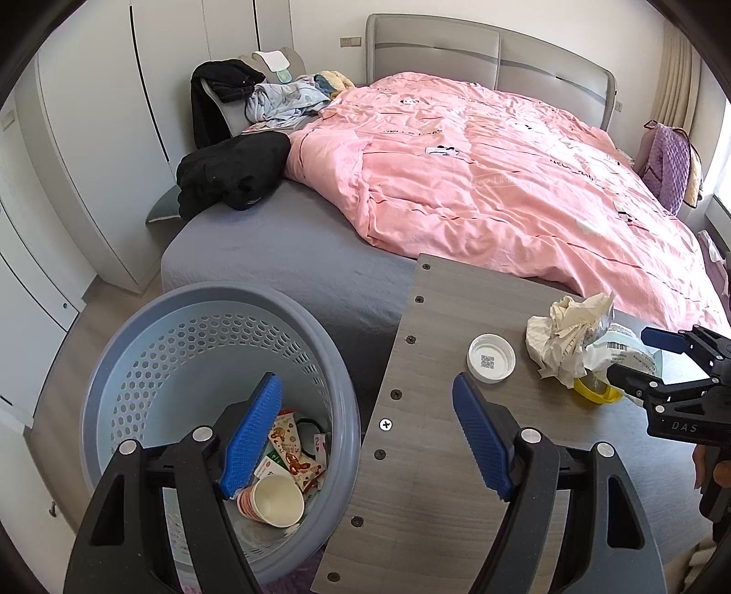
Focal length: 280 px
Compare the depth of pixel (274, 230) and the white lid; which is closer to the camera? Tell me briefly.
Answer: Going with the white lid.
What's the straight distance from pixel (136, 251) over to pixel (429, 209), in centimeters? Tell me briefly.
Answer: It comes to 132.7 centimetres.
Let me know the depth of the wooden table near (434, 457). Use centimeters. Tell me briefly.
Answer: The depth is 17.1 centimetres.
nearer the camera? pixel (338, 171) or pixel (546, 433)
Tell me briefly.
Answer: Closer: pixel (546, 433)
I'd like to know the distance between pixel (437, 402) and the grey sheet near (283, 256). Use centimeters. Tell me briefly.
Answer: Somewhere around 38.9 centimetres.
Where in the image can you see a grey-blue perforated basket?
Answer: (137, 329)
